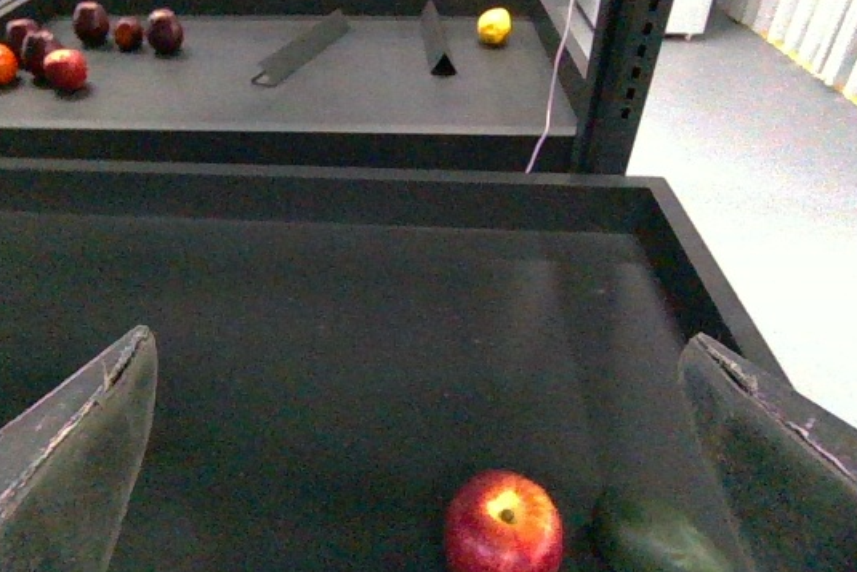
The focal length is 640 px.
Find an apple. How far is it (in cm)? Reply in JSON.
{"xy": [502, 523], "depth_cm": 42.7}
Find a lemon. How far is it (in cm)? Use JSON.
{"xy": [495, 23], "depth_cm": 132.1}
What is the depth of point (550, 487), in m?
0.502
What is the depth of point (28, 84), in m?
1.217
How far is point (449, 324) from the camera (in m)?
0.671
